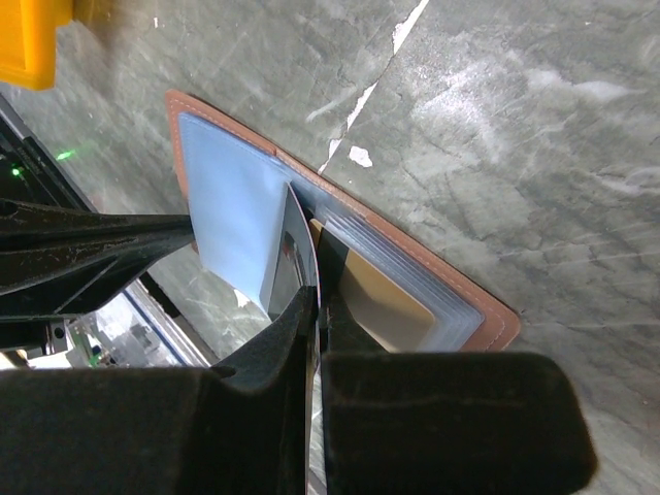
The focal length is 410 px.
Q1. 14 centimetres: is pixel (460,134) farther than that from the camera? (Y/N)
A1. N

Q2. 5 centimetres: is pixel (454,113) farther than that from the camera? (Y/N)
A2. Y

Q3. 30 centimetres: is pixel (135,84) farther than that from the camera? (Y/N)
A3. N

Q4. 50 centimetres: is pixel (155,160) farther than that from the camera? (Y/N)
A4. N

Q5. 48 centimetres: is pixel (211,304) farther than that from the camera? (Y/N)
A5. N

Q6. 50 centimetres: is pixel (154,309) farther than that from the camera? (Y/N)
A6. N

